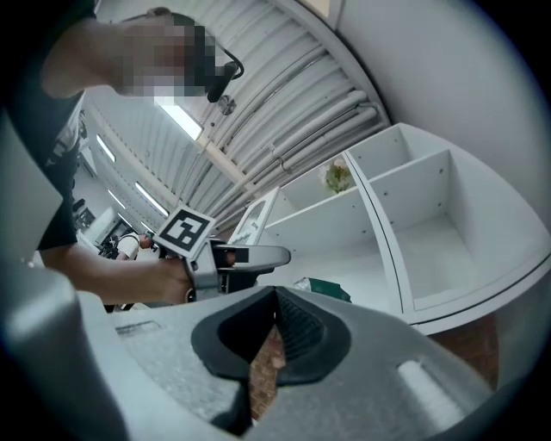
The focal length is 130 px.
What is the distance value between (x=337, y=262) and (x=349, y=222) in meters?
0.17

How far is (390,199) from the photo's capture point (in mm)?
315

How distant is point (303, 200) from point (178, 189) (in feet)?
10.88

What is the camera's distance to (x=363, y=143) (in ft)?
1.55

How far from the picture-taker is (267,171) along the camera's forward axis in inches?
62.08

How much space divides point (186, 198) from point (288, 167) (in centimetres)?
293.5

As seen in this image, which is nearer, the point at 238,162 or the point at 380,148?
the point at 380,148

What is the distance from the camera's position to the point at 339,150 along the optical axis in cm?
109.4

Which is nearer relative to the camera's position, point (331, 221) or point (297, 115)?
point (331, 221)

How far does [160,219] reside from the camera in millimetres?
3652

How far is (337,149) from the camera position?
3.597 feet

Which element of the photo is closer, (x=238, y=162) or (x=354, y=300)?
(x=354, y=300)

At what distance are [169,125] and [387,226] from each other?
302.2 centimetres

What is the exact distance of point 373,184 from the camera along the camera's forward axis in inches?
12.08

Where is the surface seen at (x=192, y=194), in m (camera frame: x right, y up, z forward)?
(-1.996, 0.604, 2.773)

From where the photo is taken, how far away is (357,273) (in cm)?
40.3

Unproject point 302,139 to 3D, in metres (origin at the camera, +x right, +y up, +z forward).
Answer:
(0.257, 0.769, 1.132)

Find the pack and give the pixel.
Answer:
[327, 289]
